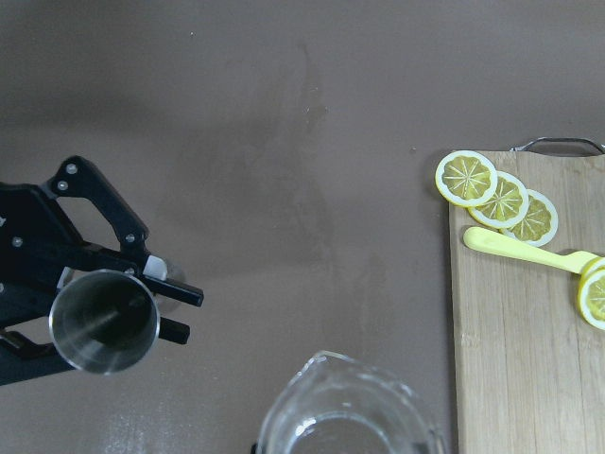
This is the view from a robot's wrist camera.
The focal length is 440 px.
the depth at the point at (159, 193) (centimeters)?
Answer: 45.1 centimeters.
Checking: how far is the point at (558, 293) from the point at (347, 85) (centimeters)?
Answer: 29.5 centimeters.
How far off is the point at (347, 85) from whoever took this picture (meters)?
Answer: 0.474 meters.
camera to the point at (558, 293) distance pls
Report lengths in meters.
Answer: 0.410 meters.
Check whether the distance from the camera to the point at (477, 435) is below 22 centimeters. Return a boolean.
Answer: False
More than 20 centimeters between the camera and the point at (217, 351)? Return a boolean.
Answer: True
